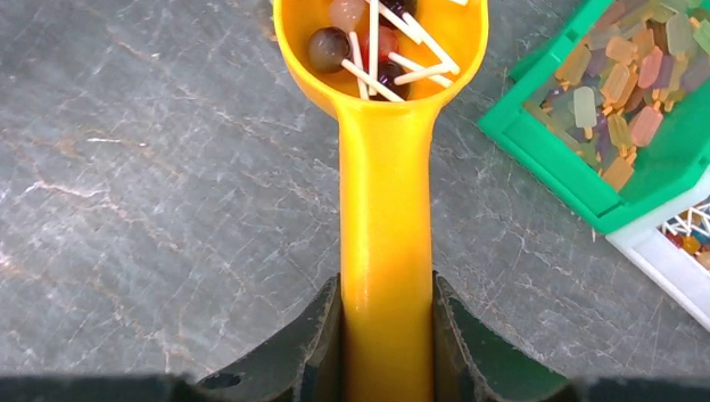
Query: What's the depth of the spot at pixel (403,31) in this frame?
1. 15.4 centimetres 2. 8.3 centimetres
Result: 1. 15.4 centimetres
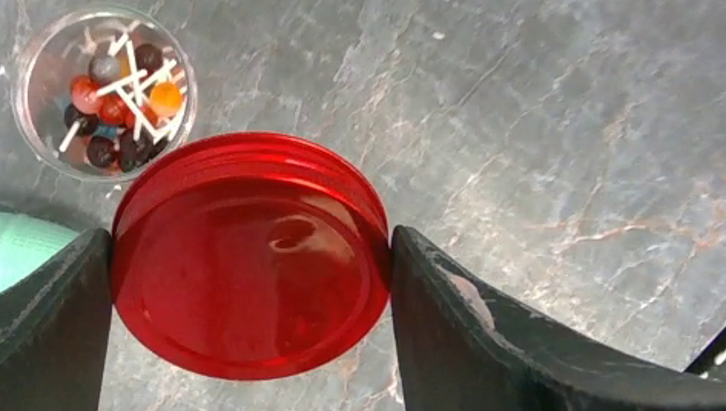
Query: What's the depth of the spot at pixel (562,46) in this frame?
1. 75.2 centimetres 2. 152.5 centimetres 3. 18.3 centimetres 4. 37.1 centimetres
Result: 4. 37.1 centimetres
